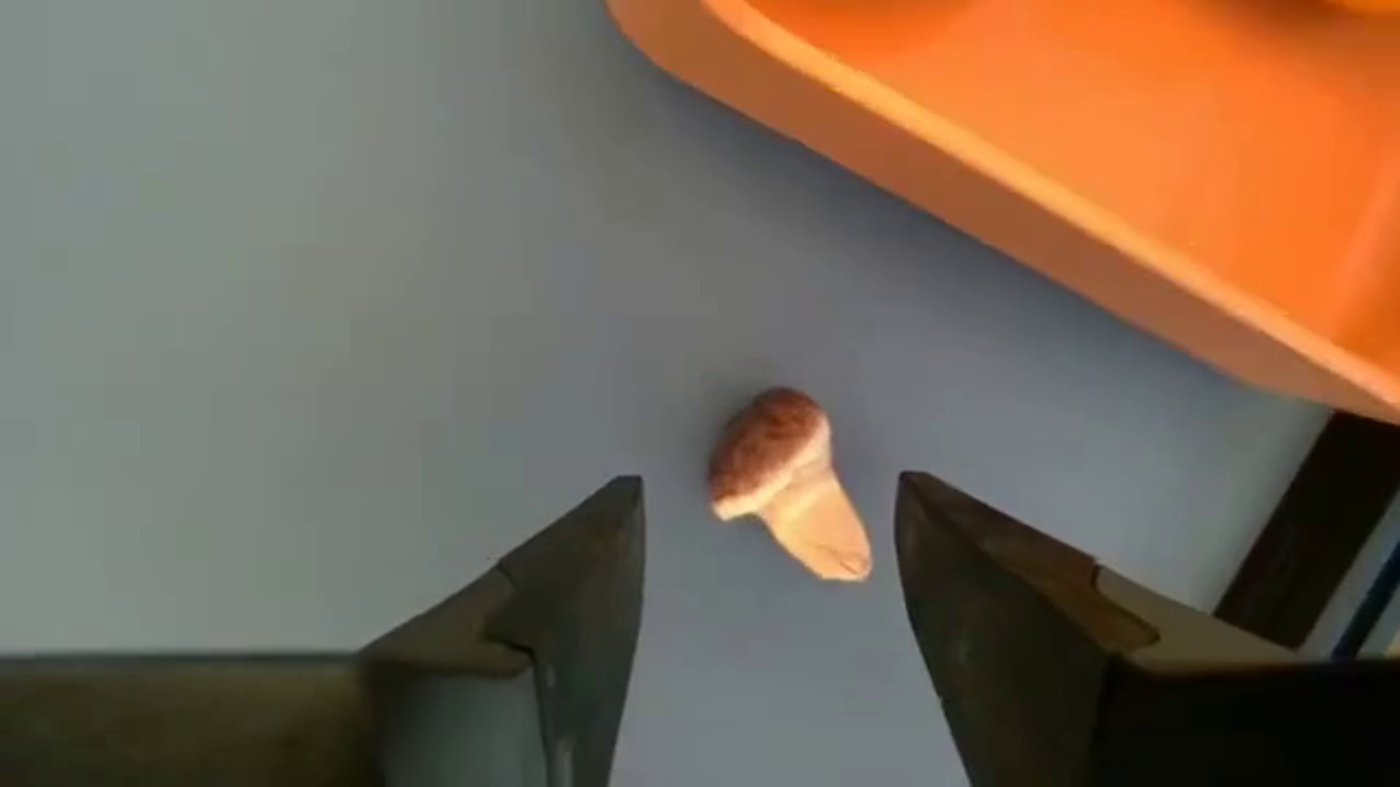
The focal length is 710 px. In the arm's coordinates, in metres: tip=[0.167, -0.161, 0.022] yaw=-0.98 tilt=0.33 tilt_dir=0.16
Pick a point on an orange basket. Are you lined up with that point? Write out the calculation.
Orange basket: pixel (1149, 141)
Spot straight below the gripper: (746, 491)
Gap right in the picture ~ 0.084 m
Gap up in the picture ~ 0.068 m
Picture right, in the arm's axes = (cos(yaw), sin(yaw)) = (cos(-0.98), sin(-0.98)) = (0.557, -0.830)
Picture up, in the arm's axes = (-sin(yaw), cos(yaw)) = (0.830, 0.557)
Move = gap right * picture right + gap up * picture up = 0.084 * (0.557, -0.830) + 0.068 * (0.830, 0.557) = (0.103, -0.032) m
Target = tip + move = (0.167, -0.161) + (0.103, -0.032) = (0.270, -0.193) m
Length of the move = sqrt(0.103**2 + (-0.032)**2) = 0.108 m
Lined up (within 0.02 m)? 0.108 >= 0.02, so no
